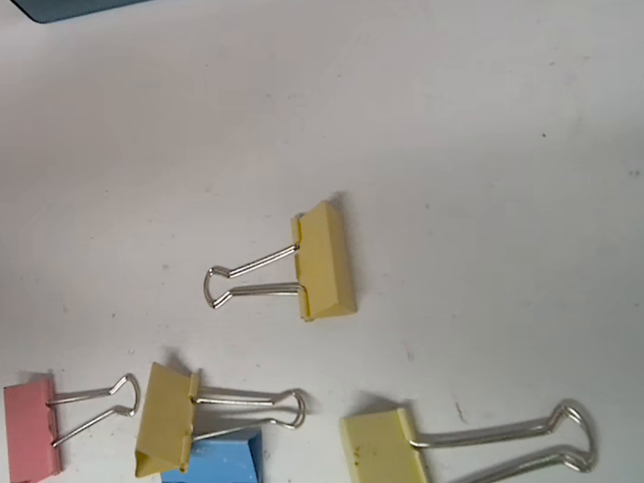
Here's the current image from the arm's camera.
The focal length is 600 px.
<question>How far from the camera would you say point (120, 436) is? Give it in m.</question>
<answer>0.32</answer>
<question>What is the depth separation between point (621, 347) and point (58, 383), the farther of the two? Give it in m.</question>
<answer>0.06</answer>
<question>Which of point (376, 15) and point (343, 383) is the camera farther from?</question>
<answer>point (376, 15)</answer>
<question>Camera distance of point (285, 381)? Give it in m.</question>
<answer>0.31</answer>
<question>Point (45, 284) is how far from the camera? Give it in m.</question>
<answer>0.36</answer>
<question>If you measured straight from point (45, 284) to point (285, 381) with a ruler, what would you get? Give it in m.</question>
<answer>0.17</answer>
